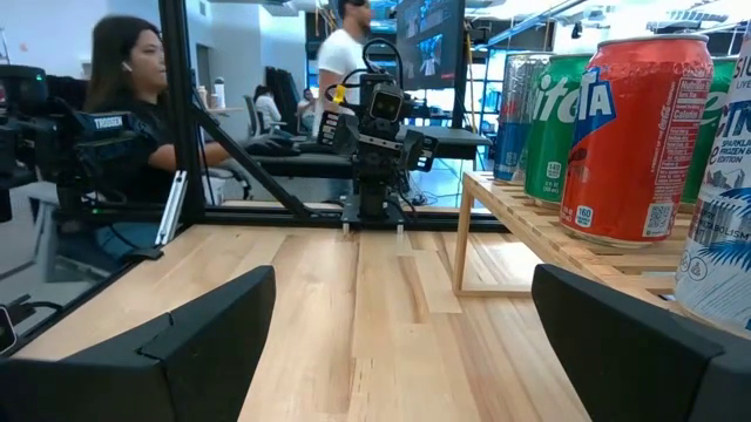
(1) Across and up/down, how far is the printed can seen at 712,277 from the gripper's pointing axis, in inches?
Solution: Right: 5.1in / down: 0.9in
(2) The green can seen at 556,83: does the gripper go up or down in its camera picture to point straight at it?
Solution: Up
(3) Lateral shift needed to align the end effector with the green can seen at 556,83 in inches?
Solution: Right: 5.2in
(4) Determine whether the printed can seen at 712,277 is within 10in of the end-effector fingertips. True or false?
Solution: True
